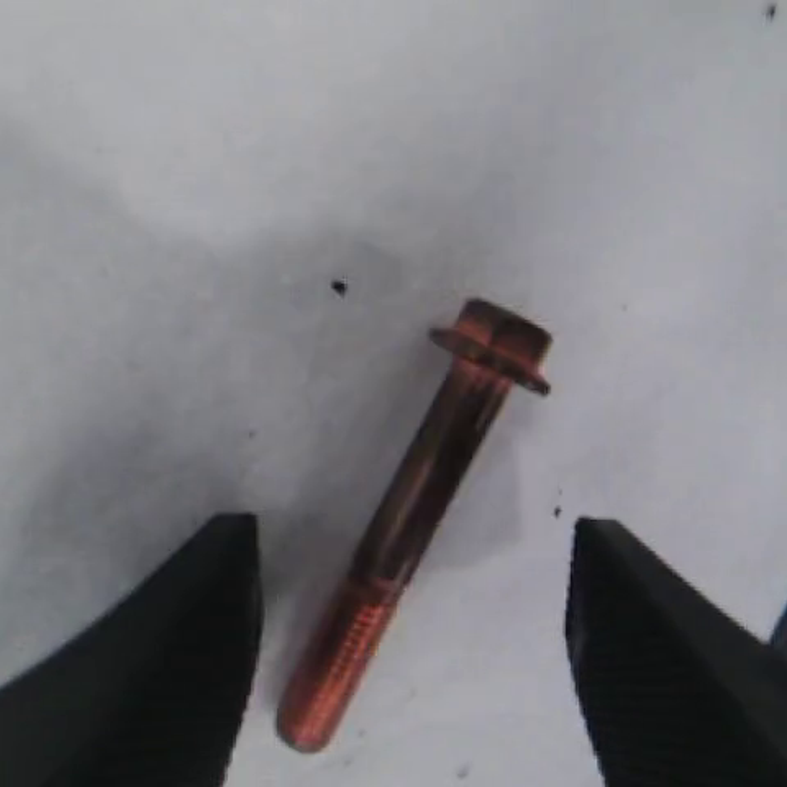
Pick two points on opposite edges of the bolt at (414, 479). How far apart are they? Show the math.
Actual size ≈ 6.9 cm
Edge pixels: (278, 697), (518, 315)
Size in pixels = √((518 - 278)² + (697 - 315)²) = 451 px
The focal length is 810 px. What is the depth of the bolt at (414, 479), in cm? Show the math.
Depth = focal length × actual size / size in pixels = 810 × 6.9 / 451 = 12.4 cm
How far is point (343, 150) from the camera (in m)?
0.115
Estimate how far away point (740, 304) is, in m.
0.150
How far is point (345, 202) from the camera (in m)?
0.116
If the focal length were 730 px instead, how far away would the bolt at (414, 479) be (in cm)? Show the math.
Depth = focal length × actual size / size in pixels = 730 × 6.9 / 451 = 11.2 cm
